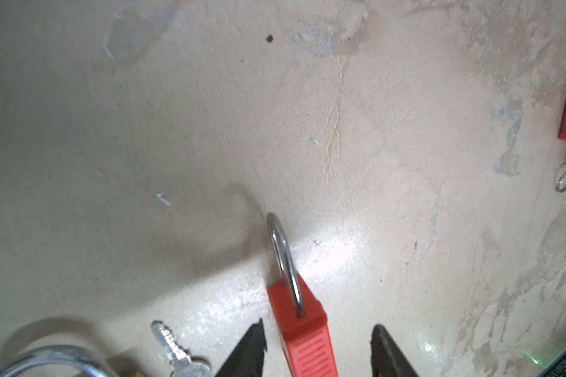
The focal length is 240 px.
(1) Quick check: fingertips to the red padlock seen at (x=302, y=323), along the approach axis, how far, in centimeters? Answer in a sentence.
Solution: The forward distance from the fingertips along the tool axis to the red padlock seen at (x=302, y=323) is 0.9 cm.
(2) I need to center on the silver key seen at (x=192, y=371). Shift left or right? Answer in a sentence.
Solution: The lateral correction needed for the silver key seen at (x=192, y=371) is to the left.
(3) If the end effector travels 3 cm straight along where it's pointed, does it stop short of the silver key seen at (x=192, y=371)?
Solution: No.
